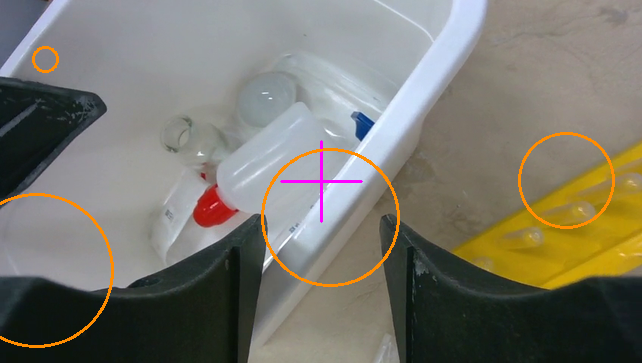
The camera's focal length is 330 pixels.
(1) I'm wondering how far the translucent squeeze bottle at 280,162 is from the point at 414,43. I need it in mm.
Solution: 148 mm
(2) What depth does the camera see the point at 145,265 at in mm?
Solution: 299 mm
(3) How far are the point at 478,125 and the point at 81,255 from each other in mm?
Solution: 351 mm
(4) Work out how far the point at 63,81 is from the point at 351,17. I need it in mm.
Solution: 217 mm
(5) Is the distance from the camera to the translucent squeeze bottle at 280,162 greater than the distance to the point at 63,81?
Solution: yes
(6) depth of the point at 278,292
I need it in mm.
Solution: 134 mm
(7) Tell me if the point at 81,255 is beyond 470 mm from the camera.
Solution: no
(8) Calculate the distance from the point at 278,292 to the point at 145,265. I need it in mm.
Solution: 223 mm
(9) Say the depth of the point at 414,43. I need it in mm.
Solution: 263 mm
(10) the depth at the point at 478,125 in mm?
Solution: 297 mm
